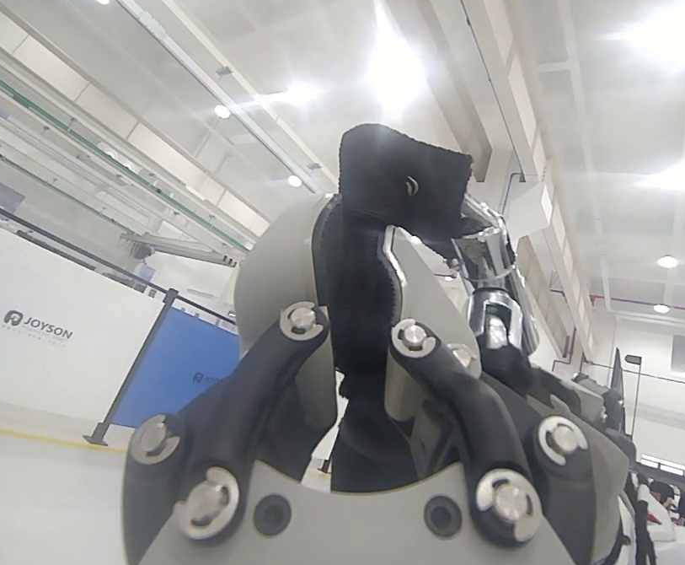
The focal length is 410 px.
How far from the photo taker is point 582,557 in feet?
0.213

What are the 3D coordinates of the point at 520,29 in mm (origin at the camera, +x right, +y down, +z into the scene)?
(1864, -2634, 3830)

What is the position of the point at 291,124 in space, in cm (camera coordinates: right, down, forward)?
(-68.2, -211.1, 524.7)

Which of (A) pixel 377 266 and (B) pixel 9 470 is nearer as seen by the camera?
(A) pixel 377 266

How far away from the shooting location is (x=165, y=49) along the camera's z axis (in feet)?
13.798

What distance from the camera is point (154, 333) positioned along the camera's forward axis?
321.6 centimetres

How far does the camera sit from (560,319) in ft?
27.232

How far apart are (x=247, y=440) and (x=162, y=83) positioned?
596.7 centimetres

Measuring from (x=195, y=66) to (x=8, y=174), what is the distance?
9.513 ft

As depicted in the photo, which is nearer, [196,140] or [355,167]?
[355,167]

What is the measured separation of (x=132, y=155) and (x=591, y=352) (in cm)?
910.0

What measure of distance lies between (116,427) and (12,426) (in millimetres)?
732

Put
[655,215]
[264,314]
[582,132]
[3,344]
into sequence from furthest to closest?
[655,215] > [582,132] > [3,344] > [264,314]

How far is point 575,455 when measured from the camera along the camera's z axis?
0.073 meters

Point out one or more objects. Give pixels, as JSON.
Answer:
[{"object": "lock", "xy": [490, 287]}]

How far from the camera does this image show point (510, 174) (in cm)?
593.8

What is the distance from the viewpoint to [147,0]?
3.876 m

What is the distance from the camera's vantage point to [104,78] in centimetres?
473.5
